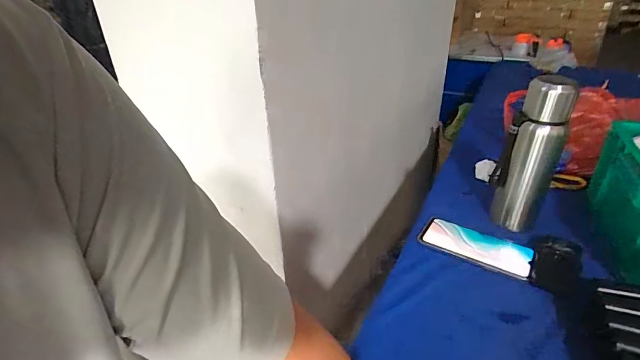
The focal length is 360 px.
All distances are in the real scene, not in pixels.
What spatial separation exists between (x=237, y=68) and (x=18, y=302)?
47.3cm

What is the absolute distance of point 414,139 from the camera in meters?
1.38

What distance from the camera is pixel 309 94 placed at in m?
0.68

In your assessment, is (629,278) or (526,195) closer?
(629,278)

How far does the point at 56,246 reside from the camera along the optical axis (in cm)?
15.4

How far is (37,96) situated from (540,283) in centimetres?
56.8

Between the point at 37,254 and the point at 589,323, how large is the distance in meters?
0.51

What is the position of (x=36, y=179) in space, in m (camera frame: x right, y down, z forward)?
(-0.112, 0.000, 0.141)

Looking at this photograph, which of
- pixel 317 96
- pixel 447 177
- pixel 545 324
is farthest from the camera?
pixel 447 177

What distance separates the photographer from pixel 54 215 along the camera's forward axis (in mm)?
149

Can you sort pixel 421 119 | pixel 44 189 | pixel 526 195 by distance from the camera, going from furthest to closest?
pixel 421 119 > pixel 526 195 > pixel 44 189

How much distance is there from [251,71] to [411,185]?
40.89 inches

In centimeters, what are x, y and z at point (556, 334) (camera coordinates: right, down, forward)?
(27.7, 18.1, 41.9)

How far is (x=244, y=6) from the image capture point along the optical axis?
48.3cm

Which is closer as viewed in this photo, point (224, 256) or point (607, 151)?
point (224, 256)

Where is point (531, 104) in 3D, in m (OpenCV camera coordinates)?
(0.299, -0.107, 0.507)

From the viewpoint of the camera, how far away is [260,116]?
633 millimetres

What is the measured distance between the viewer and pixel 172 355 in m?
0.21

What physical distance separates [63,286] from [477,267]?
20.05 inches

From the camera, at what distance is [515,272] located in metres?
0.51

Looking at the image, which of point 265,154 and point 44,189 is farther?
point 265,154

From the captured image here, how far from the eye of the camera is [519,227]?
0.59 meters

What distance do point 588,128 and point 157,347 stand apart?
847mm
